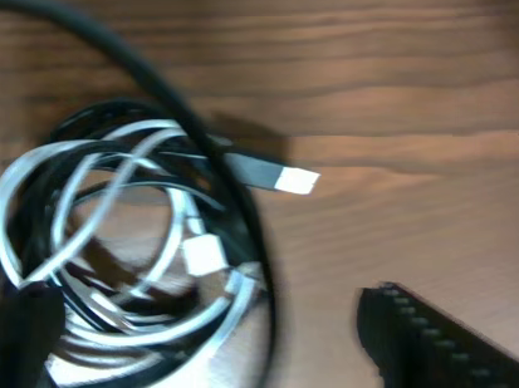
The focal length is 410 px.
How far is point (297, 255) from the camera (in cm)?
19.8
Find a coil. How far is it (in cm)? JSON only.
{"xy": [123, 225], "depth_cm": 17.5}
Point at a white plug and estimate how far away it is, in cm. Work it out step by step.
Pixel: (201, 258)
Edge pixels: (199, 237), (209, 274)
Size in pixels = sqrt((209 - 199)^2 + (274 - 237)^2) = 38 px
Actual size ≈ 1.6 cm
Distance from the camera = focal length * actual size / size in pixels = 410 * 1.6 / 38 = 17.3 cm
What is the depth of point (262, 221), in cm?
19.2
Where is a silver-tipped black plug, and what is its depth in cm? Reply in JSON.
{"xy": [290, 181], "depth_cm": 19.0}
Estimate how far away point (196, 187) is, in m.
0.169
